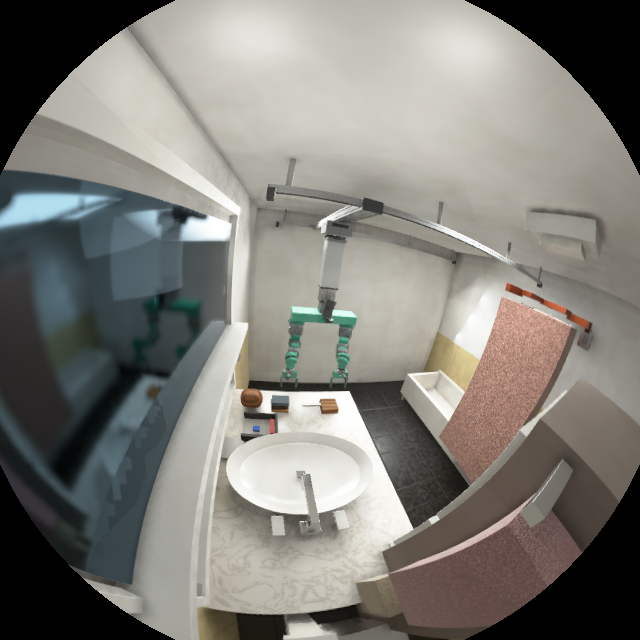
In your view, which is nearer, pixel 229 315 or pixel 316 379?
pixel 229 315

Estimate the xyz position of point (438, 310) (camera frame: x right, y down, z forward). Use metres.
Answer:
(2.168, -0.174, 3.454)

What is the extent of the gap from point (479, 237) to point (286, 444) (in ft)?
8.019

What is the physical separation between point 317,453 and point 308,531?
22.67 inches

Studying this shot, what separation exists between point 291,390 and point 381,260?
2.428 metres

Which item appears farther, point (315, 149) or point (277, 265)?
point (277, 265)

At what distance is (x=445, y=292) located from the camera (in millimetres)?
3352

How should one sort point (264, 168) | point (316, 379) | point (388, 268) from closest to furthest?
1. point (264, 168)
2. point (388, 268)
3. point (316, 379)

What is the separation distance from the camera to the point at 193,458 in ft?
1.260

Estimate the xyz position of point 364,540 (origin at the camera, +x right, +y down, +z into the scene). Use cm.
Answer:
(23.2, 114.8, 65.1)

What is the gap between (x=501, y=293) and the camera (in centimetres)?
222.3

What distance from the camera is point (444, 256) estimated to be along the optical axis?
3.003 meters

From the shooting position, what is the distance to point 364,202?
0.967m

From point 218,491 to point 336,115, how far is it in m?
1.773

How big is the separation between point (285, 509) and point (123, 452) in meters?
0.943

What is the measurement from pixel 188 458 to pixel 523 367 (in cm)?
208.2

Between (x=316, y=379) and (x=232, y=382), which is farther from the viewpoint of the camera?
(x=316, y=379)

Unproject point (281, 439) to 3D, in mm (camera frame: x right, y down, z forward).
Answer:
(-253, 786, 1224)

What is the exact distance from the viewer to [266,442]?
1176 mm

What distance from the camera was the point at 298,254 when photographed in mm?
2723

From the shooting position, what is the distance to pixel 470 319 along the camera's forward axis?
2.825m

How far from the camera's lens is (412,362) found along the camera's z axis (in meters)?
3.754

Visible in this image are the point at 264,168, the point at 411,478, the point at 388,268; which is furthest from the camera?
the point at 388,268
